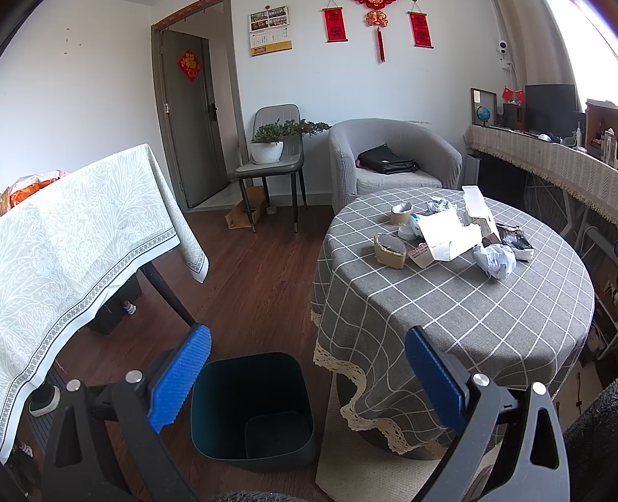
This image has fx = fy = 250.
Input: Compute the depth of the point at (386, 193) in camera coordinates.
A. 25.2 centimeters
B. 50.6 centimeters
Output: B
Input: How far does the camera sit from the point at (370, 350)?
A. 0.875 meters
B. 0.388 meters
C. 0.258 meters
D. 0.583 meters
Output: C
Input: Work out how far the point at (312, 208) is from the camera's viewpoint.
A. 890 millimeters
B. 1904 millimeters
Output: B
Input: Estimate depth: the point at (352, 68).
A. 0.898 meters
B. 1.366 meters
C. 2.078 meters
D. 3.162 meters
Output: B
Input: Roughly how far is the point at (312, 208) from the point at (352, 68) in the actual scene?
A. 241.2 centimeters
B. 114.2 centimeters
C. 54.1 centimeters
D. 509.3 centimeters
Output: B
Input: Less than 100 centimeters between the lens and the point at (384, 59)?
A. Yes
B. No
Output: B
